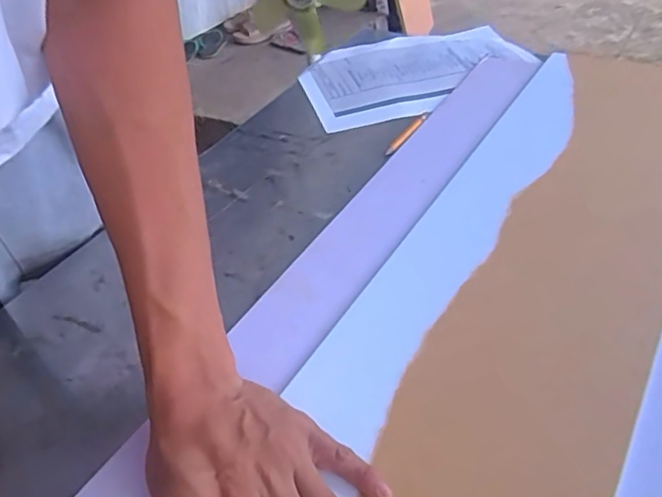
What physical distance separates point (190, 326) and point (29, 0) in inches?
7.03

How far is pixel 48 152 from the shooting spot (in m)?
0.464

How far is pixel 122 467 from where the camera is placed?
34.1 centimetres

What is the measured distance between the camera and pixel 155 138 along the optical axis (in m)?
0.315

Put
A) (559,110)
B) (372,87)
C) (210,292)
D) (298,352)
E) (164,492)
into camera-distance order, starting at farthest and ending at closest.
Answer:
(372,87)
(559,110)
(298,352)
(210,292)
(164,492)

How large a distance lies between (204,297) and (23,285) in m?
0.281

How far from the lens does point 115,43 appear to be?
0.295 m

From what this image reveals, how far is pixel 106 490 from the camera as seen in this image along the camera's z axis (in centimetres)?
33.5

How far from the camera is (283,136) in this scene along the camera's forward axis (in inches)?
25.03

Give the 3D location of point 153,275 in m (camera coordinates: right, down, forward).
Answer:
(-0.097, 0.015, 0.321)

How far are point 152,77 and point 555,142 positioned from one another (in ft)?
1.298

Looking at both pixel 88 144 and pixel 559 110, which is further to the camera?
pixel 559 110

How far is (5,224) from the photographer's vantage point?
46.1 centimetres

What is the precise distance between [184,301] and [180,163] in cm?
7.8

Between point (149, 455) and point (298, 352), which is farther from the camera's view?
point (298, 352)

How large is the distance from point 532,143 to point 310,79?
30.4 centimetres

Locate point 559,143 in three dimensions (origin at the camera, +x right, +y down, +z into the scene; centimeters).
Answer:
(22.0, -10.1, 55.1)

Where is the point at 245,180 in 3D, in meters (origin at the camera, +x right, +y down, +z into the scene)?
(-0.086, -0.068, 0.585)

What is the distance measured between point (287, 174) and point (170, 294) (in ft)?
0.905

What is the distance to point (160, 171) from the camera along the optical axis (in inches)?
12.55

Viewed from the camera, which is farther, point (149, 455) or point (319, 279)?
point (319, 279)

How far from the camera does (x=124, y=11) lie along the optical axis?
11.43 inches

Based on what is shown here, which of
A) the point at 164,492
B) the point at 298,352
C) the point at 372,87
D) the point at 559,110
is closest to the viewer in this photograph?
the point at 164,492
